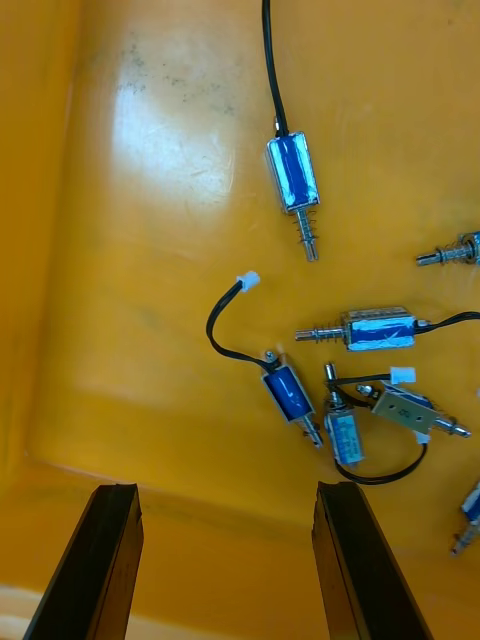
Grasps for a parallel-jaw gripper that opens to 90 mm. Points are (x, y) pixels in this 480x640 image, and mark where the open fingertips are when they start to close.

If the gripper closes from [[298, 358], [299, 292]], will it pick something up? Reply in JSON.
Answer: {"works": false, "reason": "slips"}

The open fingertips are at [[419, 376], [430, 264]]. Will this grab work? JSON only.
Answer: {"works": true}

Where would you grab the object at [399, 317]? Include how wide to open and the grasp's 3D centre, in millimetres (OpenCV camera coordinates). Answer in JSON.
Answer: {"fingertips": [[373, 364], [375, 285]], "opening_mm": 39, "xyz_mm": [68, 7, 186]}

